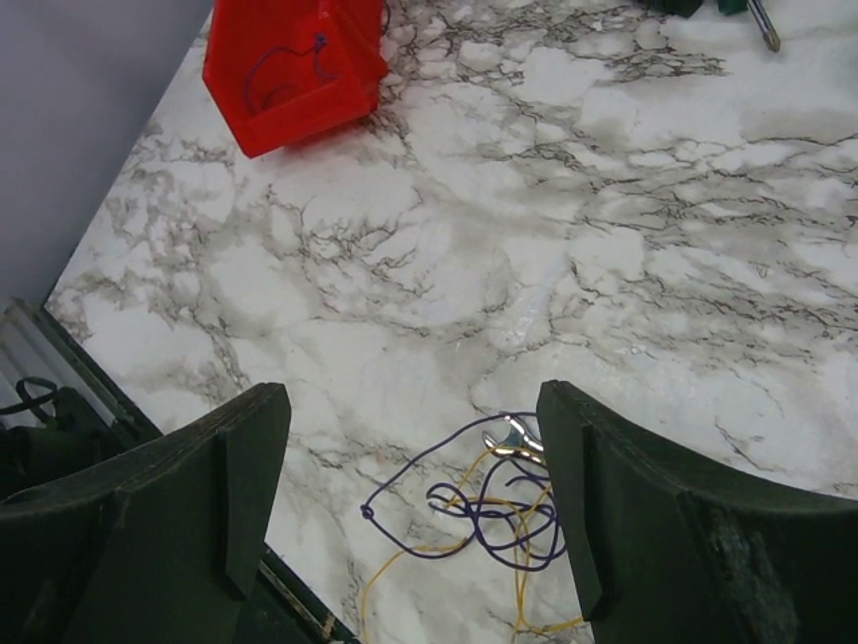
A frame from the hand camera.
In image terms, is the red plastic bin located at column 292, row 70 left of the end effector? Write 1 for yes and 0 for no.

1

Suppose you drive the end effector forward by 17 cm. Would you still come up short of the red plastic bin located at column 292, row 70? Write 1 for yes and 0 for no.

1

